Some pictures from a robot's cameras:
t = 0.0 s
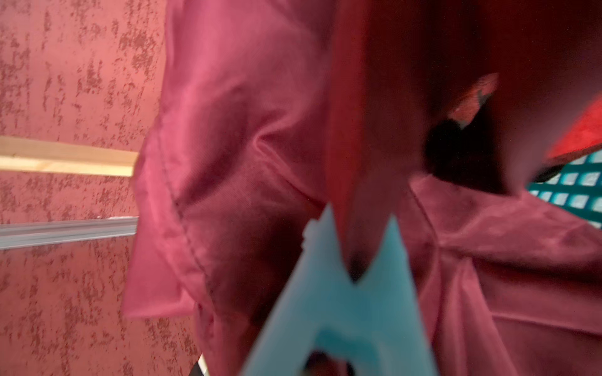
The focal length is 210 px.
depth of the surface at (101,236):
54.7 cm
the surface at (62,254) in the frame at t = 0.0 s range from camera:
48.0 cm
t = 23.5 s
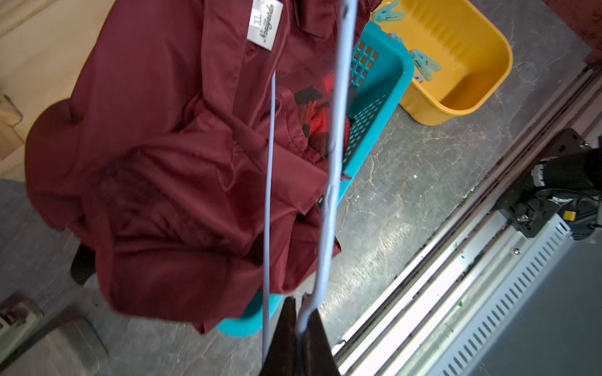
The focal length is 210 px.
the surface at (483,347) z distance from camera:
30.5 cm
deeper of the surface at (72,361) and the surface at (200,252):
The surface at (72,361)
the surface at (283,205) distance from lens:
18.3 cm
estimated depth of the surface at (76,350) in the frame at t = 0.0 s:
38.7 cm
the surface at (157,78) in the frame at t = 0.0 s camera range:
43.7 cm
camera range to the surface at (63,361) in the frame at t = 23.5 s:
23.8 cm
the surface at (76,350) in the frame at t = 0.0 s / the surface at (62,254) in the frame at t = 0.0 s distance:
21.2 cm
